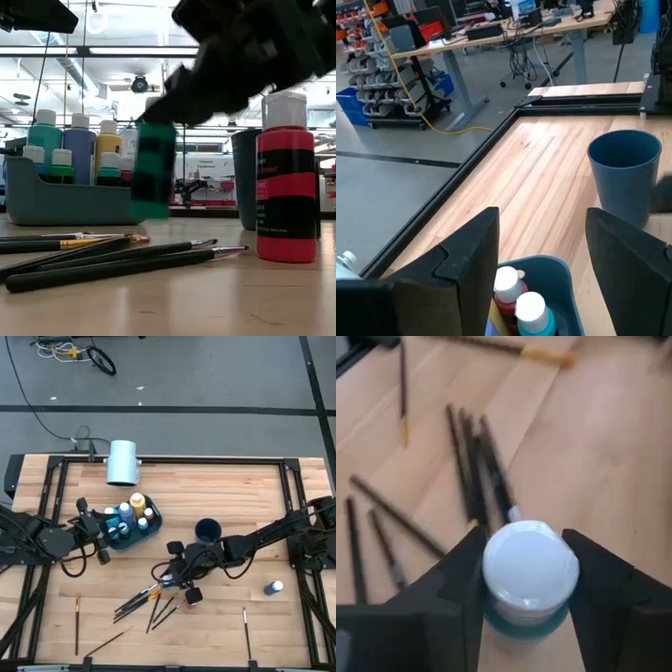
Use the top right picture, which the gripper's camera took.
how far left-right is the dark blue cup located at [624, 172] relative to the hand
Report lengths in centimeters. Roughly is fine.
Right 11 cm.
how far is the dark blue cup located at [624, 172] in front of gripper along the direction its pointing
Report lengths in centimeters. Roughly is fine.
23 cm.
